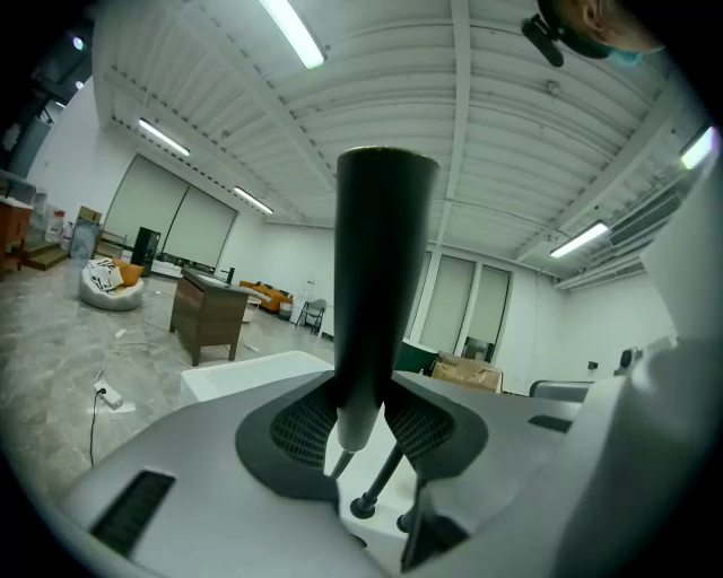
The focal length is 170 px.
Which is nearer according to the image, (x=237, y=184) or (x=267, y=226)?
(x=237, y=184)

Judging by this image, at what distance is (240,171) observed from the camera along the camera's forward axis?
2.631 metres

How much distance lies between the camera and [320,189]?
314.8 centimetres

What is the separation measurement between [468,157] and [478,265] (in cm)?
258.6

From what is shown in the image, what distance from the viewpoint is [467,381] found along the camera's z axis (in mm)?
1821

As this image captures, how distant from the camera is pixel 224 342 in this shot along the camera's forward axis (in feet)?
4.534

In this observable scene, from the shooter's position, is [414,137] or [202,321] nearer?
[202,321]

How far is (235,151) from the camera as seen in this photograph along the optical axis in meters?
2.211

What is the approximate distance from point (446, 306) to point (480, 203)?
2210 mm

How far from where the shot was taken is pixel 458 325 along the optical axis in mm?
3446

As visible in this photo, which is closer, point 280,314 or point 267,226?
point 280,314

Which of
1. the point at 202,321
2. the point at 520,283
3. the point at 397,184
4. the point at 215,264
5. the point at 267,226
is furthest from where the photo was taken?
the point at 267,226

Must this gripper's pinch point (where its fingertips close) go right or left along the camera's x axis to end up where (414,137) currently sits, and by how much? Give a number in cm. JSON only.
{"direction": "right", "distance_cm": 60.3}

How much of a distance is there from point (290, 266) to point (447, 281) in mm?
4207

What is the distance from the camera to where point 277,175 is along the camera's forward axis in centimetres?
290.4

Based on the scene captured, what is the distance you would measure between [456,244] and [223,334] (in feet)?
14.205

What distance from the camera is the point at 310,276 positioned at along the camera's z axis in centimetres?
456.4

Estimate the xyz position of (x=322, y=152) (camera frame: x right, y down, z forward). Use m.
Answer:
(-0.577, -2.063, 2.152)

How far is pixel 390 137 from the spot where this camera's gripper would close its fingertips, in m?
2.445

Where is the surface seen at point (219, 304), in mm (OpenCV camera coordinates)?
(-1253, 133, 1269)

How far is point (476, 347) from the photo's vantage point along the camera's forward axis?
328.7cm

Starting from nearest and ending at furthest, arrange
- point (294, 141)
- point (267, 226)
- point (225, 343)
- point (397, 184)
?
point (397, 184) → point (225, 343) → point (294, 141) → point (267, 226)

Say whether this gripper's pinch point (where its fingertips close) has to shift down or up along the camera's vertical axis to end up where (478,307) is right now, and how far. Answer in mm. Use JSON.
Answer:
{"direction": "down", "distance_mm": 356}

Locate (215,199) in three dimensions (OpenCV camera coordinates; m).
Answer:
(-4.098, -2.544, 3.626)

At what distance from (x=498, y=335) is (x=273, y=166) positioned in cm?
576.0

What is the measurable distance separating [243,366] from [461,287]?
159.02 inches

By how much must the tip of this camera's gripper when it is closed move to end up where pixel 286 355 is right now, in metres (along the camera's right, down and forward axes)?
(-0.452, 0.341, 0.830)
